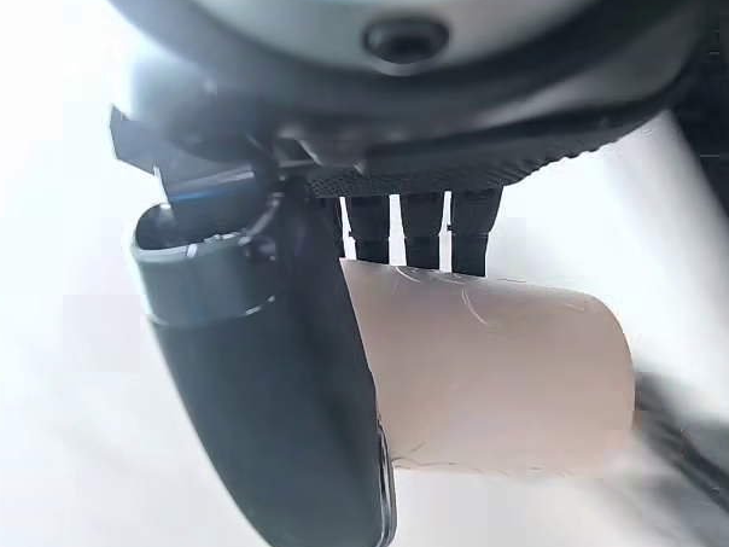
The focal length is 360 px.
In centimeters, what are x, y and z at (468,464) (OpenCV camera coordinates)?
(2.9, 5.3, 9.9)

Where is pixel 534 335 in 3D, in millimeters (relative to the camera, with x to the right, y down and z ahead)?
(52, 19, 110)

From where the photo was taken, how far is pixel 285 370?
0.217ft

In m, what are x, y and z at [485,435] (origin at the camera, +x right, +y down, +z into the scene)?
(0.033, 0.044, 0.097)

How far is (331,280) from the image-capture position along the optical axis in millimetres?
70

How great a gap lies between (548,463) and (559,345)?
35mm

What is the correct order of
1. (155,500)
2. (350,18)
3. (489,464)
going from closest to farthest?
(350,18)
(489,464)
(155,500)

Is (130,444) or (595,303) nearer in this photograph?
(595,303)

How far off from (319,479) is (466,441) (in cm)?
4.4

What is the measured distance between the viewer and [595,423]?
111 mm

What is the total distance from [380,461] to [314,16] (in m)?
0.087

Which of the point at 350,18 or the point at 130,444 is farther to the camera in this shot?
the point at 130,444

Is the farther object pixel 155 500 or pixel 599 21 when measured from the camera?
pixel 155 500

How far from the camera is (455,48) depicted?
0.053 meters

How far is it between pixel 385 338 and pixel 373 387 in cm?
1.5

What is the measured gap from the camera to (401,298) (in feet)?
0.337

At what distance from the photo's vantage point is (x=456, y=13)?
0.166 feet

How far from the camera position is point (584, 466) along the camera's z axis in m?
0.114

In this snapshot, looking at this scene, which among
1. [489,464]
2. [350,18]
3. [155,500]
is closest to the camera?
[350,18]

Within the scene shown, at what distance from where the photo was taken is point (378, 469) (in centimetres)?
8.2

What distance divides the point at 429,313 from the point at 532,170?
0.045 m

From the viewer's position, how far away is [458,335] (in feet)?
0.331
